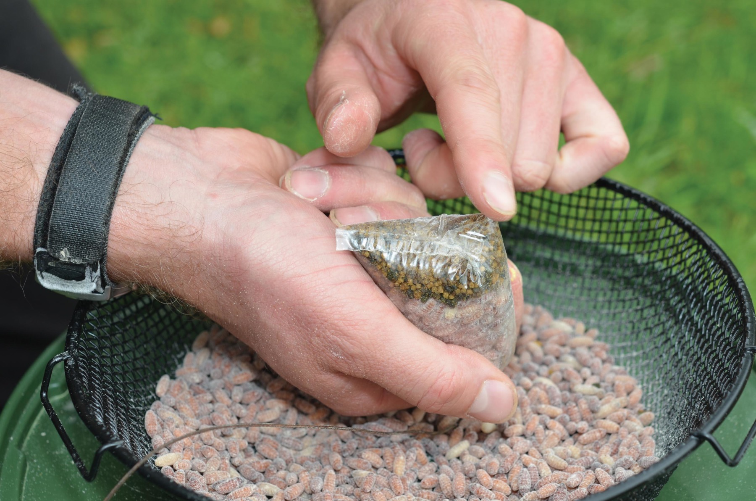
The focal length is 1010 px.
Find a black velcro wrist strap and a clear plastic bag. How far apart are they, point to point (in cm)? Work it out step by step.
Black velcro wrist strap: pixel (85, 194), depth ≈ 34.9 cm
Clear plastic bag: pixel (443, 278), depth ≈ 35.2 cm
Difference in the image plane ≈ 12.7 cm
Depth difference = 35.2 − 34.9 = 0.3 cm
Total distance = √(difference in the image plane² + depth difference²) = √(12.7² + 0.3²) = 12.7 cm
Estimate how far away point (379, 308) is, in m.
0.350
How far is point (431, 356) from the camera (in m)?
0.352
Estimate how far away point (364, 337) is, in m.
0.349
